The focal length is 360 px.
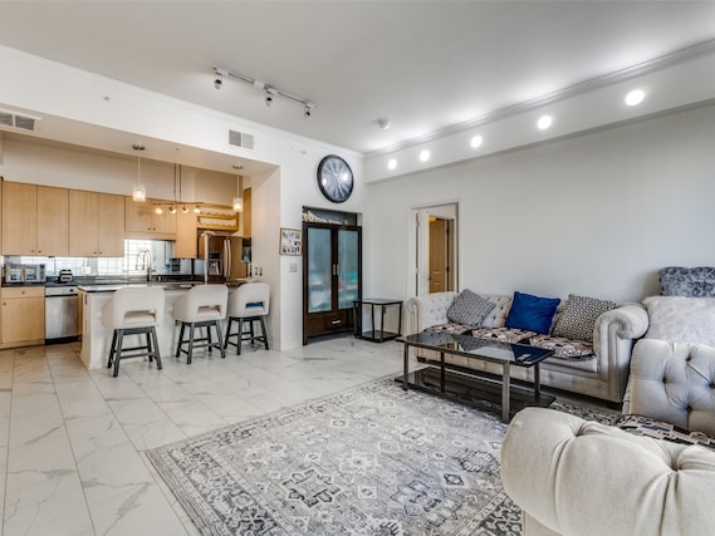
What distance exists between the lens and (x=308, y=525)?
166cm

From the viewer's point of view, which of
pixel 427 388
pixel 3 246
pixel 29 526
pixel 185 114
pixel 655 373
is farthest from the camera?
pixel 3 246

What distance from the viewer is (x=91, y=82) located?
11.0 ft

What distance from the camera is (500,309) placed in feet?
14.6

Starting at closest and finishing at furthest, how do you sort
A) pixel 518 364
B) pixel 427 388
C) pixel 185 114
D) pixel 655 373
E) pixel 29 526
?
pixel 29 526
pixel 655 373
pixel 518 364
pixel 427 388
pixel 185 114

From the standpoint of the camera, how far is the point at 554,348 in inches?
134

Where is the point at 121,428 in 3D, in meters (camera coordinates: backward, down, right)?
(-2.59, 1.19, -1.76)

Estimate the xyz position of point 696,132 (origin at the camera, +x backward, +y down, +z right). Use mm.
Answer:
(-3428, -1246, 3107)

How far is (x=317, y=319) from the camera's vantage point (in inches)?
218

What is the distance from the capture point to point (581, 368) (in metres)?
3.21

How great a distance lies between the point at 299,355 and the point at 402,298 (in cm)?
202

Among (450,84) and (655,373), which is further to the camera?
(450,84)

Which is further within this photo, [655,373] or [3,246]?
[3,246]

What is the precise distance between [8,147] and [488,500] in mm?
7244

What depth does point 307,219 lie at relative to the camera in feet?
18.1

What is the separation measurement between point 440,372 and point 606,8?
3.27 meters

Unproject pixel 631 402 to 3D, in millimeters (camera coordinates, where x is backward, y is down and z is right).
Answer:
(-2019, 733, 1488)

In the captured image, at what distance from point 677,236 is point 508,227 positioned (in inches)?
63.4

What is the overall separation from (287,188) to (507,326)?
340 centimetres

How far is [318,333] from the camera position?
219 inches

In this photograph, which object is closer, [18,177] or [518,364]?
[518,364]

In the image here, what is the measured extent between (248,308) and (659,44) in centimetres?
494

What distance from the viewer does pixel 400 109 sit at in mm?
4346
